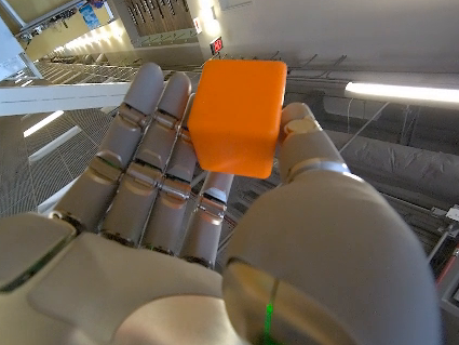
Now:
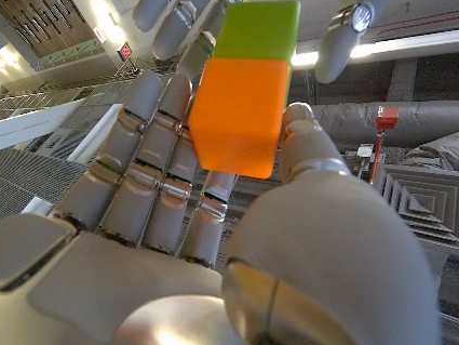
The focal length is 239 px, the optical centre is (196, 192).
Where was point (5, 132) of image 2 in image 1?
[97, 94]
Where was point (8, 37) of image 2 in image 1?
[120, 13]
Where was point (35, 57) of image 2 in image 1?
[136, 35]
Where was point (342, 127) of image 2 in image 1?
[436, 179]
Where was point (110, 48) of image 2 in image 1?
[204, 39]
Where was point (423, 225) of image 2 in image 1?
out of view
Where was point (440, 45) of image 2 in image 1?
out of view
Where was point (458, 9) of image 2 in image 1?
out of view
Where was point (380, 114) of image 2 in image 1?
out of view
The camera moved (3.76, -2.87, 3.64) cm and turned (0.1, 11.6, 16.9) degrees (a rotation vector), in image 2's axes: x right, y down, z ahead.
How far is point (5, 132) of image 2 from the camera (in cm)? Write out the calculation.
In image 1: (97, 94)
Lens distortion: small, but non-square pixels can throw off triangulation
Depth by eye ≈ 407.1 cm
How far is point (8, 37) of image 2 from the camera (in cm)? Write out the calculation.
In image 1: (120, 13)
Lens distortion: small, but non-square pixels can throw off triangulation
Depth by eye ≈ 663.6 cm
